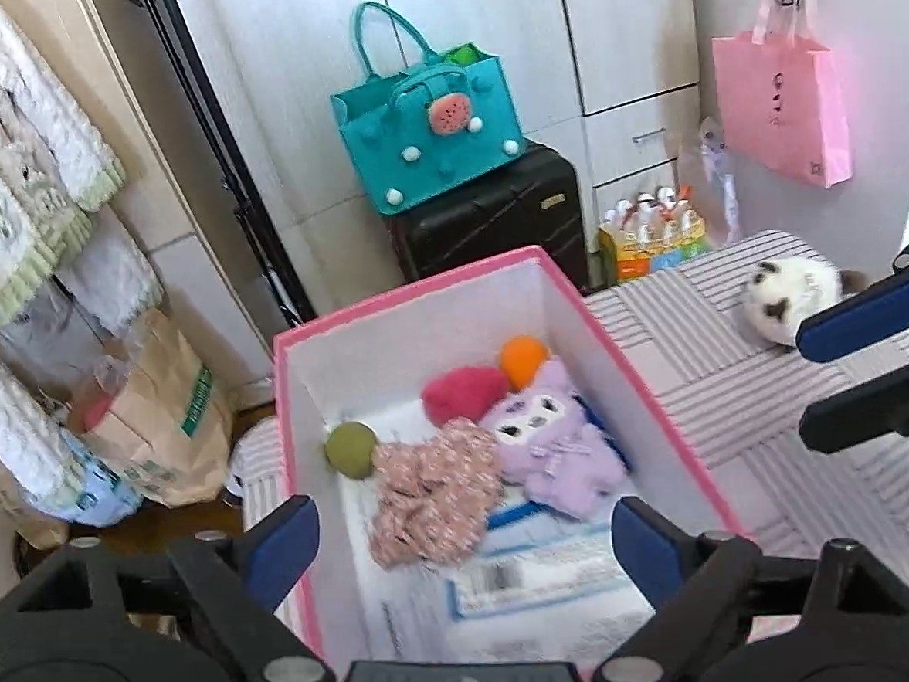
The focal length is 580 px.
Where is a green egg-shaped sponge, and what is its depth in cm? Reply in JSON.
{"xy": [351, 443], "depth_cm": 41.4}
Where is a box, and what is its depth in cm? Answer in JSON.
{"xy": [360, 364], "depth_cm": 43.7}
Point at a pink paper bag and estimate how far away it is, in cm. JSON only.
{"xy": [780, 95], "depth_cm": 87.3}
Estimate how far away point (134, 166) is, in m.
0.991
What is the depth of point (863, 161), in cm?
81.1
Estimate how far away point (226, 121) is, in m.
0.874
